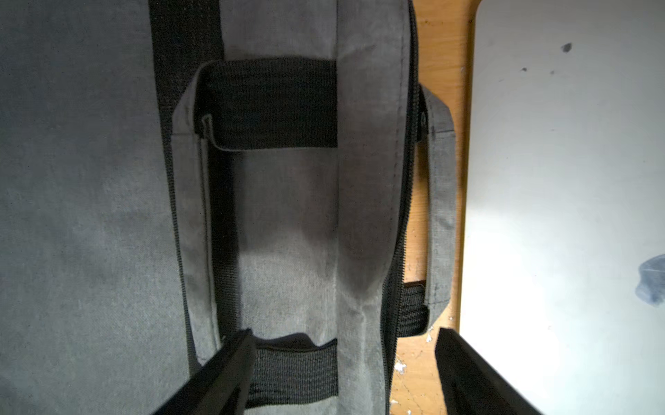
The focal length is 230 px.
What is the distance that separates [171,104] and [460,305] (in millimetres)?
207

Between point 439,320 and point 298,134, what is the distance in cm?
15.4

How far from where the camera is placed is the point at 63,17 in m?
0.109

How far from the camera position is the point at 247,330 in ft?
0.319

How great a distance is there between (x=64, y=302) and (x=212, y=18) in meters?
0.163

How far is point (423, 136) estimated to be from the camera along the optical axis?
0.428 ft

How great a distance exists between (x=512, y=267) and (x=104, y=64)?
0.832 ft

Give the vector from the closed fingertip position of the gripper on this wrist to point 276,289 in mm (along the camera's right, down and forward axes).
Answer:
(-32, -7, 34)

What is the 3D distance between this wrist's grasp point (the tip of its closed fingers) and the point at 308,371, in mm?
47

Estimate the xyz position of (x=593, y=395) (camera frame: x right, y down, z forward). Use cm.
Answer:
(18.3, 12.5, 16.3)

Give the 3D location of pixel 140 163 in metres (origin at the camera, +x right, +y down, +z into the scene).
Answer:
(-0.100, -0.021, 0.119)

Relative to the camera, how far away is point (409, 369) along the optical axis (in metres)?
0.179

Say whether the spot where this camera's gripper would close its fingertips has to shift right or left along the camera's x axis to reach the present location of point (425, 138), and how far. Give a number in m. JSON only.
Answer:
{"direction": "right", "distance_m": 0.051}

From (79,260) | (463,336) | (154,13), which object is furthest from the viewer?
(463,336)

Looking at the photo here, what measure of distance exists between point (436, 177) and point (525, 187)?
6.2cm

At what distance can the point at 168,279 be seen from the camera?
0.129m

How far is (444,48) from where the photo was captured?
0.448ft

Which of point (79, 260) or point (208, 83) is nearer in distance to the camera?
point (208, 83)

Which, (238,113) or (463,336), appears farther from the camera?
(463,336)

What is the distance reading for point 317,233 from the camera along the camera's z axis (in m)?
0.122

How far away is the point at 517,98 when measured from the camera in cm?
13.6

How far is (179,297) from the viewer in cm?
13.1

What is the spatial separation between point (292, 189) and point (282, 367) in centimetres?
9.1

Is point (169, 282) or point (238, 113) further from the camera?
point (169, 282)

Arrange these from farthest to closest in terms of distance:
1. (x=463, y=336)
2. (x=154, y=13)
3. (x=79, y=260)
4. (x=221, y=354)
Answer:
(x=463, y=336), (x=79, y=260), (x=154, y=13), (x=221, y=354)

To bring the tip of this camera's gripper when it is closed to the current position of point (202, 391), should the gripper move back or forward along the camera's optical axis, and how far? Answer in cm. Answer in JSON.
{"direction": "back", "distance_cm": 2.8}

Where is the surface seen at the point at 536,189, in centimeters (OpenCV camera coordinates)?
(12.4, -1.0, 14.3)
